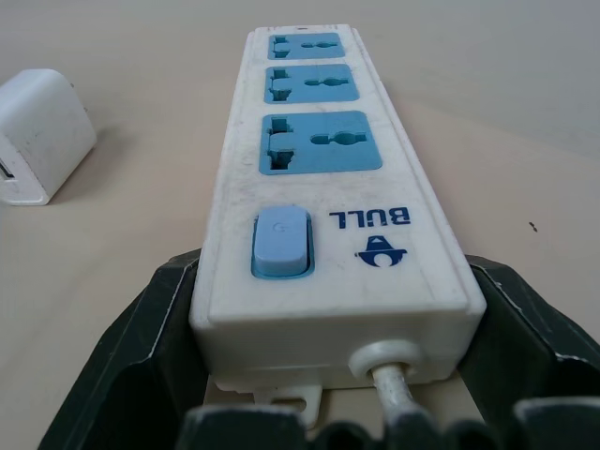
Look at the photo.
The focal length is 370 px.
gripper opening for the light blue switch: 1 cm
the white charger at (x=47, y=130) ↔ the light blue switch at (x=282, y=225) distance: 12 cm
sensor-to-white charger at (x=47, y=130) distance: 14 cm
